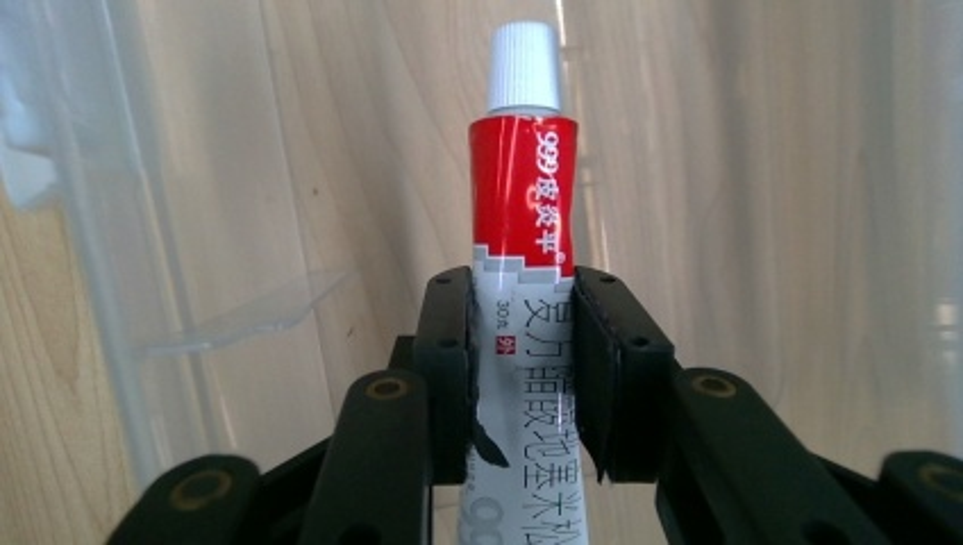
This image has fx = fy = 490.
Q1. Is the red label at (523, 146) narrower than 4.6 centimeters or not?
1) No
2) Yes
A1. 2

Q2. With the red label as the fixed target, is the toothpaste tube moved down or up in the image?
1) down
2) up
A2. 2

